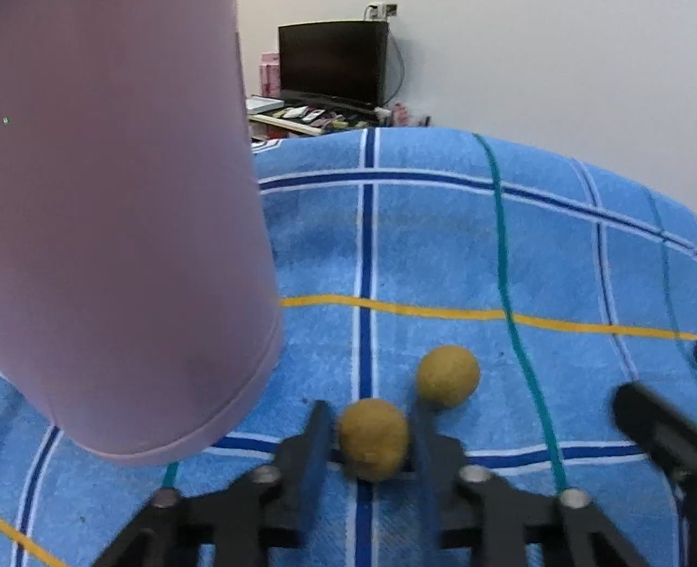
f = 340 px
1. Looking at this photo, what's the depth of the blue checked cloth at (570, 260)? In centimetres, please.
16.9 centimetres
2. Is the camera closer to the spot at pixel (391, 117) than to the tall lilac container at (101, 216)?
no
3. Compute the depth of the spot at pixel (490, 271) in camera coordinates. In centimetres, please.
16.9 centimetres
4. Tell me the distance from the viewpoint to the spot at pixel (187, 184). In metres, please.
0.073 metres
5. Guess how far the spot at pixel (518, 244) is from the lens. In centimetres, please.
17.1 centimetres
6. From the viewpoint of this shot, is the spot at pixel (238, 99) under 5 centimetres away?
no
